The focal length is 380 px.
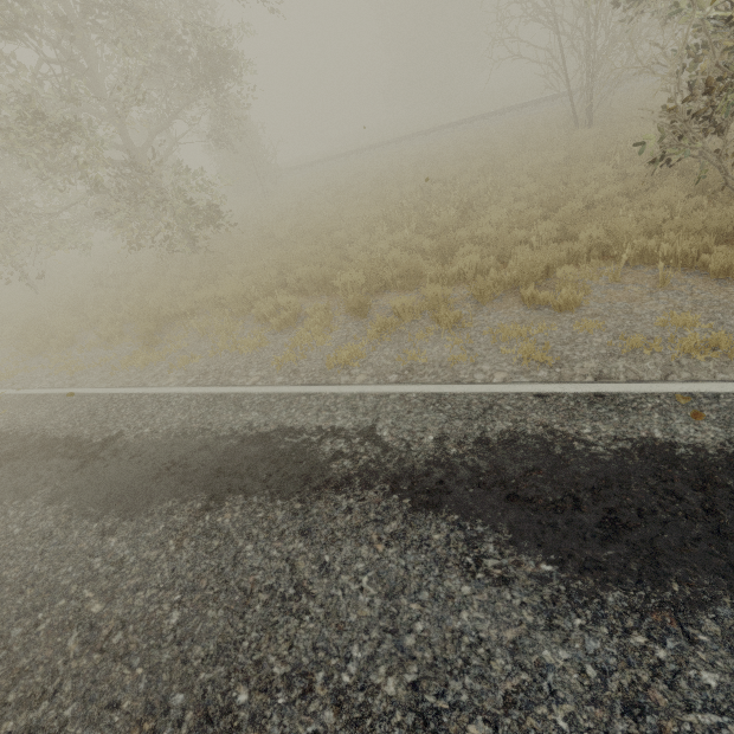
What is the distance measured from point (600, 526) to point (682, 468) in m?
0.94

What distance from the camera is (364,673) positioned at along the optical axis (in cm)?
253

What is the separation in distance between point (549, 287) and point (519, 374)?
2530 mm

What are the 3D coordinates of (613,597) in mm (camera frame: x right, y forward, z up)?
(1648, 2512, -1535)

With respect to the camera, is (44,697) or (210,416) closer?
(44,697)

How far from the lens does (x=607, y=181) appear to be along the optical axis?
31.4 ft

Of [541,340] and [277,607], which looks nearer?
[277,607]

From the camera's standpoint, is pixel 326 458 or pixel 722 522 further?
pixel 326 458

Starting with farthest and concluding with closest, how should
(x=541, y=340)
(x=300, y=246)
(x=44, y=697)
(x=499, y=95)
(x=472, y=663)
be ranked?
(x=499, y=95)
(x=300, y=246)
(x=541, y=340)
(x=44, y=697)
(x=472, y=663)

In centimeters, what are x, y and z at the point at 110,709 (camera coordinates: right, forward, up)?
(-185, 276, -247)

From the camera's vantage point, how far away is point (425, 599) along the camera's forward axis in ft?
9.19

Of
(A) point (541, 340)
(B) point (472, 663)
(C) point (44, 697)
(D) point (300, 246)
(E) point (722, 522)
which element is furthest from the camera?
(D) point (300, 246)

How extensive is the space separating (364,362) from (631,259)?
16.0 feet

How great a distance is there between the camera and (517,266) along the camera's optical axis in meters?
6.49

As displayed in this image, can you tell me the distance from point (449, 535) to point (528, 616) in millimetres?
780

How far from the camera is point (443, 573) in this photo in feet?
9.58

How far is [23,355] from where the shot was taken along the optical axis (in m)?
11.1

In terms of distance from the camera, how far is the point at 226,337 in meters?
8.19

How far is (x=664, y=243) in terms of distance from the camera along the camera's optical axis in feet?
21.0

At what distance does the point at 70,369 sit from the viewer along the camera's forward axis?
8912 mm

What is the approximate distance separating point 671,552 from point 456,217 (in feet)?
30.0

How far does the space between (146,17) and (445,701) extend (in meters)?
15.6

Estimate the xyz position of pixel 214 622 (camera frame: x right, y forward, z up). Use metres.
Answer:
(-1.23, 3.07, -2.06)
